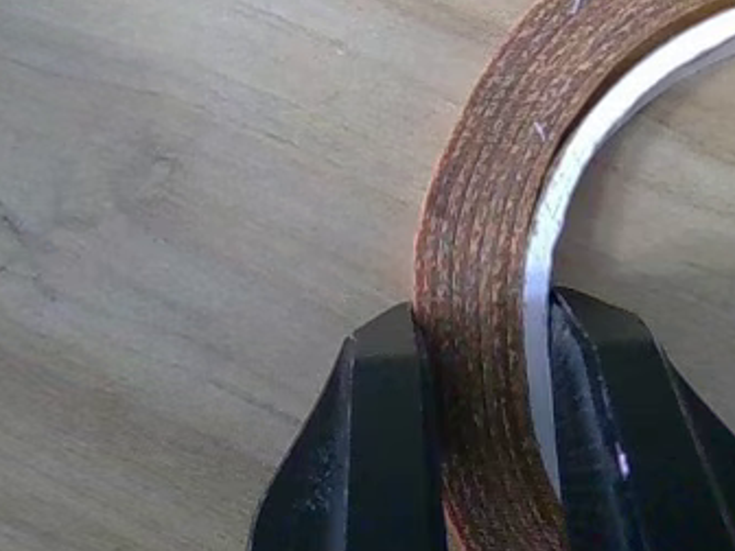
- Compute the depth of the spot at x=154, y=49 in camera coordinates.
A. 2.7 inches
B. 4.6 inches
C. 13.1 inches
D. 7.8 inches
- B.
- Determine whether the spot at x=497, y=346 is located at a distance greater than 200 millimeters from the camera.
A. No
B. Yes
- A.
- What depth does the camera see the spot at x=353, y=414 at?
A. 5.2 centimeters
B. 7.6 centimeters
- B.
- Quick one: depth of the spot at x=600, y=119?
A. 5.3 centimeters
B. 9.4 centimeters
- B.
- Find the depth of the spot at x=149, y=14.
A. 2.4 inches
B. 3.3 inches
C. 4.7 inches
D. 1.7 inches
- C.
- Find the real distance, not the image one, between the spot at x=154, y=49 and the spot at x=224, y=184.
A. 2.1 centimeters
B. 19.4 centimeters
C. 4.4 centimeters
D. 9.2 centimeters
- A.
